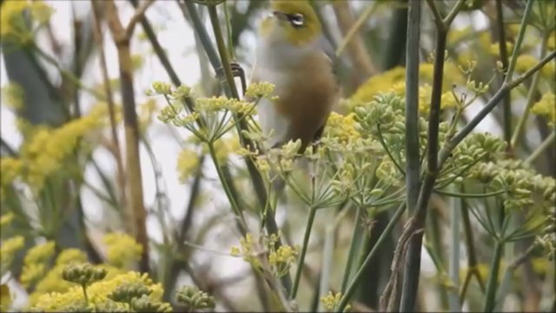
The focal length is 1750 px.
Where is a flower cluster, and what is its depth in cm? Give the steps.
Pixel: (273, 254)
Opposite edges: (233, 246), (294, 261)
Size in the image = sqrt((294 - 233)^2 + (261 - 246)^2) = 63 px
Physical size: about 2.7 cm
Distance = focal length * physical size / size in the image = 1750 * 2.7 / 63 = 75.0 cm
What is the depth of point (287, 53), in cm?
97.5
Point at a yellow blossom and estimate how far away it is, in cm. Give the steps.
Pixel: (54, 148)
Opposite edges: (22, 177), (98, 111)
Size in the image = sqrt((98 - 22)^2 + (177 - 111)^2) = 101 px
Physical size: about 6.5 cm
Distance = focal length * physical size / size in the image = 1750 * 6.5 / 101 = 112.6 cm
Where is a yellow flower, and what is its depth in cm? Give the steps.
Pixel: (399, 83)
Opposite edges: (351, 97), (460, 73)
Size in the image = sqrt((460 - 351)^2 + (97 - 73)^2) = 112 px
Physical size: about 6.7 cm
Distance = focal length * physical size / size in the image = 1750 * 6.7 / 112 = 104.7 cm
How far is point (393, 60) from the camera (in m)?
1.228
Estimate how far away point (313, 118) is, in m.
0.965
